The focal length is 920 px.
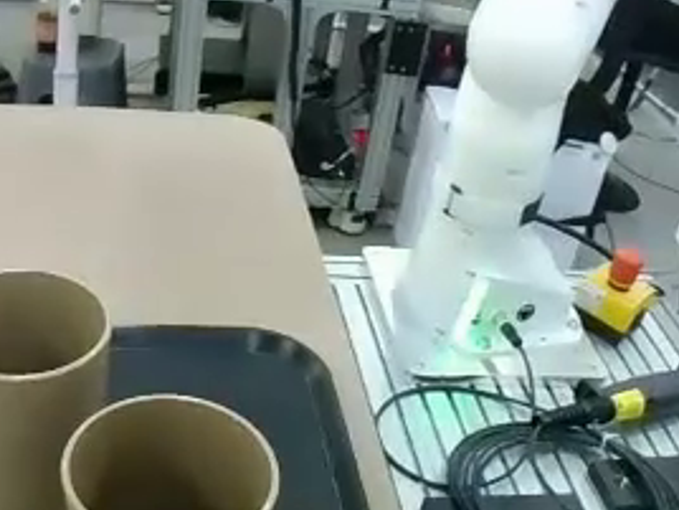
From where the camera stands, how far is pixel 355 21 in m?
2.579

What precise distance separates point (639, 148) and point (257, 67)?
2.205 meters

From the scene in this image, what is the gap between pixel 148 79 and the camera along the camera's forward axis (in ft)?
10.949

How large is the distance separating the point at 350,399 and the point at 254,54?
6.589 ft

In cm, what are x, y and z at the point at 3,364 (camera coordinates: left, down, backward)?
(17.4, 5.4, -44.9)

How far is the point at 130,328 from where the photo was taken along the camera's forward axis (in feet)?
2.149

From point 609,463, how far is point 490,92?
373mm

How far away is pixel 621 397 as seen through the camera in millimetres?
899

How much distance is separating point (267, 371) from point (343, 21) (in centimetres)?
207.8

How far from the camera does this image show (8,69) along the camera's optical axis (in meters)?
3.062

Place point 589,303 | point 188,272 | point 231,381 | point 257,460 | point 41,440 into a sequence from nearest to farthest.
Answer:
point 257,460 < point 41,440 < point 231,381 < point 188,272 < point 589,303

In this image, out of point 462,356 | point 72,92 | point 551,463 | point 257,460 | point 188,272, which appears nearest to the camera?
point 257,460

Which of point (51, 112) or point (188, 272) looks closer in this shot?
point (188, 272)

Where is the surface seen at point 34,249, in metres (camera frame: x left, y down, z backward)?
(0.256, -0.008, -0.740)

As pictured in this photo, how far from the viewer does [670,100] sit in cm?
446.0

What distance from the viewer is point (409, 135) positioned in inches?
100.90

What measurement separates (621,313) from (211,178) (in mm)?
502

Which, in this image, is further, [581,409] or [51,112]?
[51,112]

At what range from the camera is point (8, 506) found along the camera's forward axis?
430 mm

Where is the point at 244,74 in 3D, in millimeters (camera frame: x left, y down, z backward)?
(264, -512, -2547)

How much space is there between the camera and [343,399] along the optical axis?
2.125 ft

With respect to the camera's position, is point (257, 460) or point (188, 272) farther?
point (188, 272)

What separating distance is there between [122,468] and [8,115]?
2.191ft
